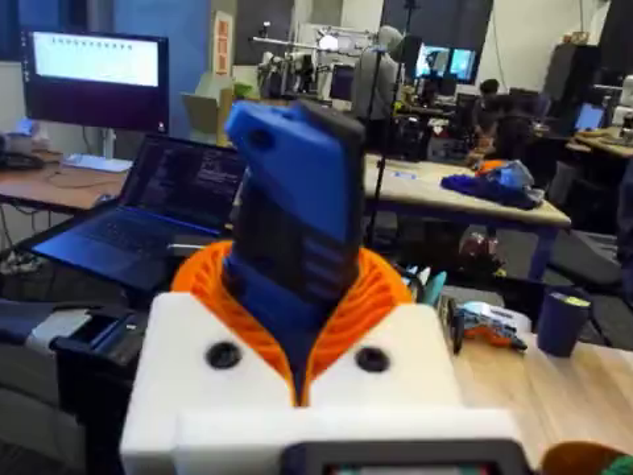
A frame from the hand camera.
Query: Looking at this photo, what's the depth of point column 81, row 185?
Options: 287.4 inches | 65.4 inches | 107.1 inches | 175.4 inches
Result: 65.4 inches
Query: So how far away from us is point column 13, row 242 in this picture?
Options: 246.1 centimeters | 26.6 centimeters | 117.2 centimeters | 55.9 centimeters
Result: 246.1 centimeters
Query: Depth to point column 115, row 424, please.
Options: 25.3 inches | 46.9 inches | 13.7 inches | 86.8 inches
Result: 13.7 inches
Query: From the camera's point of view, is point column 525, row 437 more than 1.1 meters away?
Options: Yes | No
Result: No
